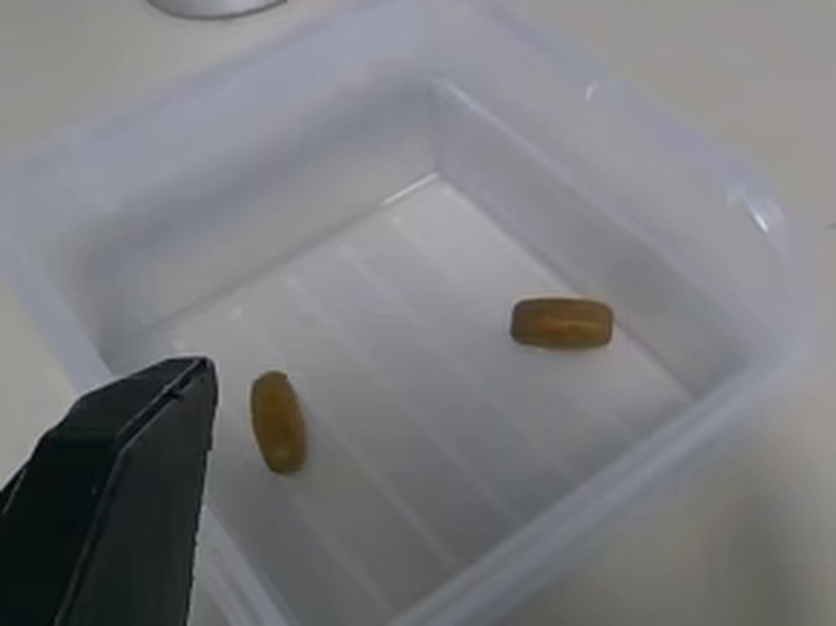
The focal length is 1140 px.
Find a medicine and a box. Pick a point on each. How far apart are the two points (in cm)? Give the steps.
Medicine: at (564, 323), depth ~ 20.6 cm
Box: at (70, 202), depth ~ 20.3 cm
Gap across the image ~ 9.1 cm
Depth gap = 20.6 - 20.3 = 0.3 cm
Total distance = sqrt(gap across the image**2 + depth gap**2) = sqrt(9.1**2 + 0.3**2) = 9.1 cm
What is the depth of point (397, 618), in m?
0.172
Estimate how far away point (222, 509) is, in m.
0.194
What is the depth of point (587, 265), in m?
0.221
